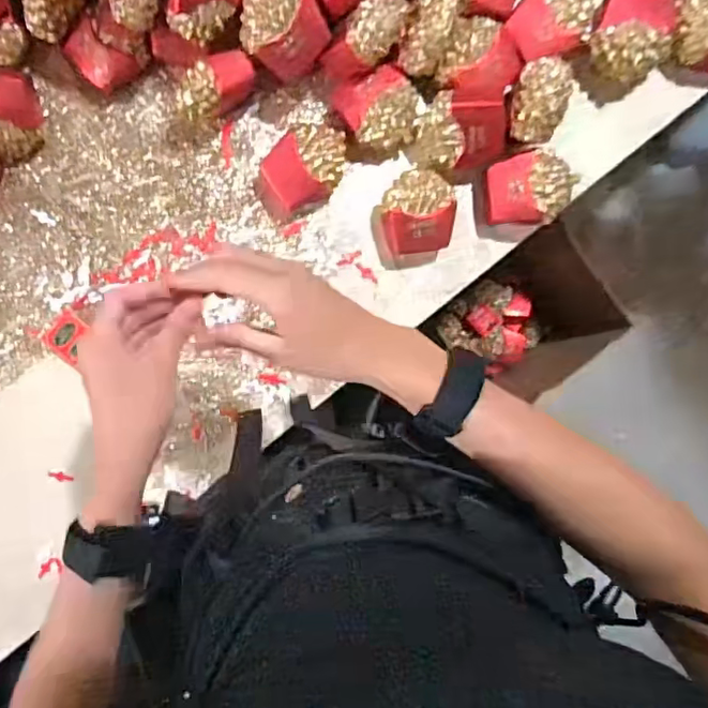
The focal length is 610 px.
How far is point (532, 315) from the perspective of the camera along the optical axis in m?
1.235

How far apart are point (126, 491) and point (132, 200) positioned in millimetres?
379

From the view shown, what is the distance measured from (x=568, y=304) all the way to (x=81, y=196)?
88.7 centimetres

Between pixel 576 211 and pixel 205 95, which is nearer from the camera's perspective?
pixel 205 95

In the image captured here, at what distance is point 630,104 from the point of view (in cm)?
70.5

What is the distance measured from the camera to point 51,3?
0.557m

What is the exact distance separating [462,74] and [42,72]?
419mm

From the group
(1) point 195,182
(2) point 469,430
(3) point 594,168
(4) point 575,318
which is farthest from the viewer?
(4) point 575,318

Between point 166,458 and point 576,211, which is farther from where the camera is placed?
point 576,211

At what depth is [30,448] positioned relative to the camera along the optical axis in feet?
2.085

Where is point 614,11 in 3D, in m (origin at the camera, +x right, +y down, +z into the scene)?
(0.231, -0.317, 0.660)

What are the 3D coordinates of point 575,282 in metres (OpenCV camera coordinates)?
(0.373, -0.118, 1.190)

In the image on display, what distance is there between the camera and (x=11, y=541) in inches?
24.81

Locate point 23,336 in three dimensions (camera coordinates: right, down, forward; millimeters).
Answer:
(-373, -19, 624)

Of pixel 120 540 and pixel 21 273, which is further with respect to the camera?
pixel 21 273

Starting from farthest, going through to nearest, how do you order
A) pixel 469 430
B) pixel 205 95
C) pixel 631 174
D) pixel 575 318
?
1. pixel 631 174
2. pixel 575 318
3. pixel 205 95
4. pixel 469 430

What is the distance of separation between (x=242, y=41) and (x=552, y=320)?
0.822 meters

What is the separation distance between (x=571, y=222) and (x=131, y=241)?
111.1 cm

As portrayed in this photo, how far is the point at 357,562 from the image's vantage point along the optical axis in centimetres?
36.5

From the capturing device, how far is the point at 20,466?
635 millimetres

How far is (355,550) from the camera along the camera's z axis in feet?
1.210

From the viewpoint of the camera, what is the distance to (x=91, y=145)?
0.621m

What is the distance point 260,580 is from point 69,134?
1.681 feet
